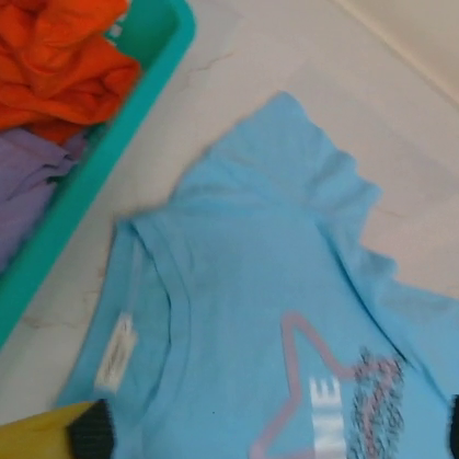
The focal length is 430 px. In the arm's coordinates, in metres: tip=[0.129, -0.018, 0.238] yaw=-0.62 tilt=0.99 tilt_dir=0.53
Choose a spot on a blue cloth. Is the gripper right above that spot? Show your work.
Blue cloth: at (291, 380)
Where the gripper would land: (91, 442)
Offset right in the image ~ 0.150 m
Offset up in the image ~ 0.049 m
Image right, in the arm's axes = (cos(yaw), sin(yaw)) = (cos(-0.62), sin(-0.62)) = (0.814, -0.581)
Image up, in the arm's axes = (-sin(yaw), cos(yaw)) = (0.581, 0.814)
Move = offset right * image right + offset up * image up = 0.150 * (0.814, -0.581) + 0.049 * (0.581, 0.814) = (0.151, -0.047) m
Goal = tip + move = (0.129, -0.018) + (0.151, -0.047) = (0.280, -0.065) m
Length of the move = sqrt(0.151**2 + (-0.047)**2) = 0.158 m
Lined up (within 0.02 m)? 0.158 >= 0.02, so no
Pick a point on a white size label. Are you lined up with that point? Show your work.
White size label: at (114, 364)
Where the gripper would land: (91, 442)
Offset right in the image ~ 0.007 m
Offset up in the image ~ 0.050 m
Image right, in the arm's axes = (cos(yaw), sin(yaw)) = (cos(-0.62), sin(-0.62)) = (0.814, -0.581)
Image up, in the arm's axes = (-sin(yaw), cos(yaw)) = (0.581, 0.814)
Move = offset right * image right + offset up * image up = 0.007 * (0.814, -0.581) + 0.050 * (0.581, 0.814) = (0.035, 0.037) m
Goal = tip + move = (0.129, -0.018) + (0.035, 0.037) = (0.164, 0.019) m
Length of the move = sqrt(0.035**2 + 0.037**2) = 0.051 m
Lined up (within 0.02 m)? 0.051 >= 0.02, so no
